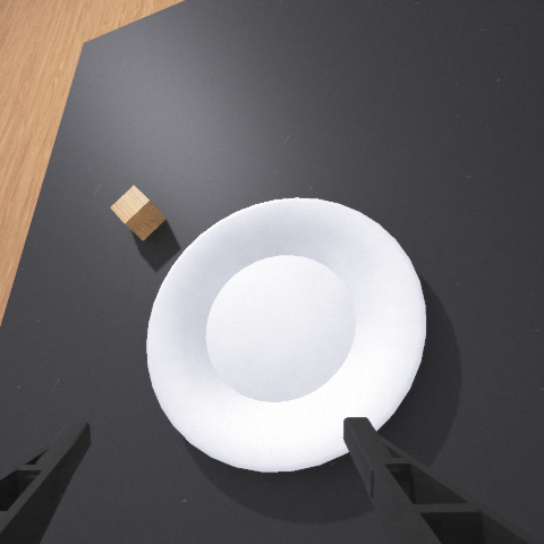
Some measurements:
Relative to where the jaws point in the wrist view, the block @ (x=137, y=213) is 6 centimetres up.
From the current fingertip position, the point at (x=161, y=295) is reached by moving 4 centimetres left, 1 centimetre up and 17 centimetres forward.
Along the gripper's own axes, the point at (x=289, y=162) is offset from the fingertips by 5 centimetres right, 10 centimetres up and 22 centimetres forward.
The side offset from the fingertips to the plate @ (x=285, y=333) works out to 4 centimetres right.
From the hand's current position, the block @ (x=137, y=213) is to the left.
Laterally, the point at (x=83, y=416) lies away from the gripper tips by 10 centimetres left.
